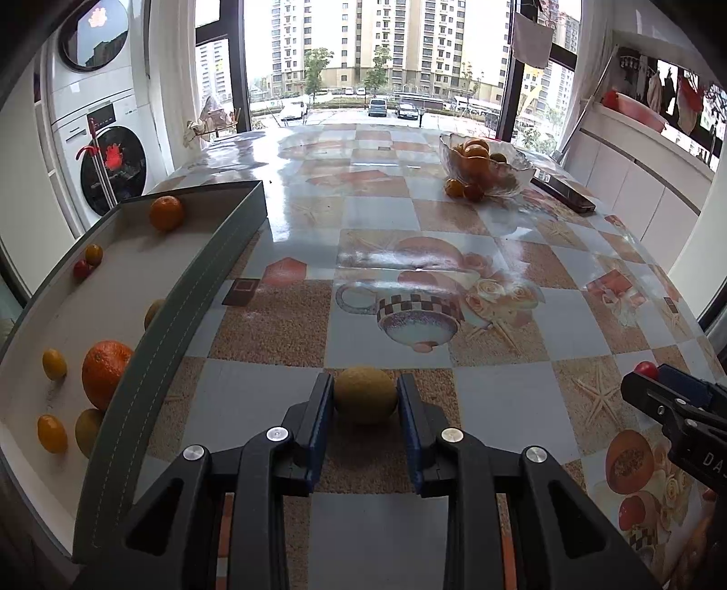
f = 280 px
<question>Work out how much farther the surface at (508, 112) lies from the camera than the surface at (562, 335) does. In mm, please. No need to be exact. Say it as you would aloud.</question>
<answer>one thousand one hundred eighty-four millimetres</answer>
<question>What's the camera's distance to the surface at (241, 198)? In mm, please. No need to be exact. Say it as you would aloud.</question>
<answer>two hundred thirteen millimetres</answer>
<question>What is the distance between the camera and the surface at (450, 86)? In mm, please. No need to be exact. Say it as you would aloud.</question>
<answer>two thousand one hundred millimetres</answer>
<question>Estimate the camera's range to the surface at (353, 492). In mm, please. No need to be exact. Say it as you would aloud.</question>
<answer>ninety-six millimetres</answer>
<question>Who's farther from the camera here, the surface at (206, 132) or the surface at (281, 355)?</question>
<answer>the surface at (206, 132)</answer>
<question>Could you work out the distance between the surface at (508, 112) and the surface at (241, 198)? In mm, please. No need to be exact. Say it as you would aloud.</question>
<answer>one thousand nine hundred sixty-two millimetres</answer>
